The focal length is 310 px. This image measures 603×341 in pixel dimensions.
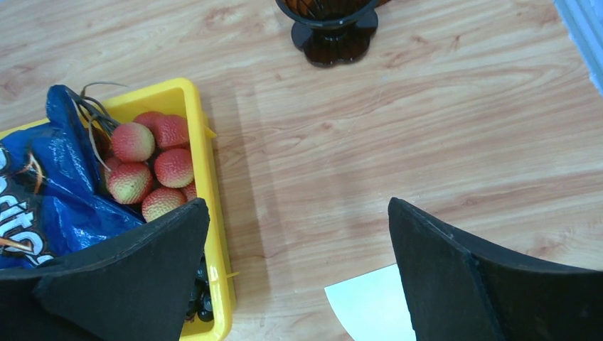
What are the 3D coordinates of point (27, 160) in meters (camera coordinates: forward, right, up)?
(0.275, -0.247, 0.007)

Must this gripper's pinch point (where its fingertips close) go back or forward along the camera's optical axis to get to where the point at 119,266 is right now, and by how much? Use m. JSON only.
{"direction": "back", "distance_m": 0.073}

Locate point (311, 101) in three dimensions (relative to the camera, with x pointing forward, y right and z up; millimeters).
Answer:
(340, 15, 75)

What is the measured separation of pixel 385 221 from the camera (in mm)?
298

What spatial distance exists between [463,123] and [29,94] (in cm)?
54.8

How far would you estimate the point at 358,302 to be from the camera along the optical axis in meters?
0.285

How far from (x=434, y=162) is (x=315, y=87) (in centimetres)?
15.0

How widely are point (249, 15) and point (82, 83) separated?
24.0 cm

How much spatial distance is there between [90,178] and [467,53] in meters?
0.388

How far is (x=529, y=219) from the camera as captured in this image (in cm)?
27.7

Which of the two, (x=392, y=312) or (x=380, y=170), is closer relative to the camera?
(x=392, y=312)

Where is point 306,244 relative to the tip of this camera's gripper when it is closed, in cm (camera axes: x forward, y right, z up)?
(15.7, 1.4, -5.7)

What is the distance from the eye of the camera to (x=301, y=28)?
351mm

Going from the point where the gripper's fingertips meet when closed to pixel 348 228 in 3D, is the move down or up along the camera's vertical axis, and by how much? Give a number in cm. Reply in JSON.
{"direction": "down", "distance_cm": 4.1}

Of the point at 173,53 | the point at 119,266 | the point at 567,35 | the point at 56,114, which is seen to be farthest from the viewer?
the point at 173,53

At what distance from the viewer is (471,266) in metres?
0.077

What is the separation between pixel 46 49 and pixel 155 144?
0.975 feet

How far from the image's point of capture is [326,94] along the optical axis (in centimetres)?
33.9

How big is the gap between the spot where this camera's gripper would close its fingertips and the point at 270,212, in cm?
17.4

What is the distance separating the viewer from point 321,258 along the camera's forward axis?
0.986 ft

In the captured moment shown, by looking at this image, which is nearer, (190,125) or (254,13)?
(190,125)

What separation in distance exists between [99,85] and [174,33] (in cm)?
12.0

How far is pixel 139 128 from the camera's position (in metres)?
0.270

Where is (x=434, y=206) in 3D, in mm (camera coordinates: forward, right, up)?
(294, 131, -36)

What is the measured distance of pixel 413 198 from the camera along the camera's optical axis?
0.979 ft

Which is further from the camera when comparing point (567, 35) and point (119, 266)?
point (567, 35)

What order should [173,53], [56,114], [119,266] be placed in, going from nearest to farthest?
[119,266], [56,114], [173,53]
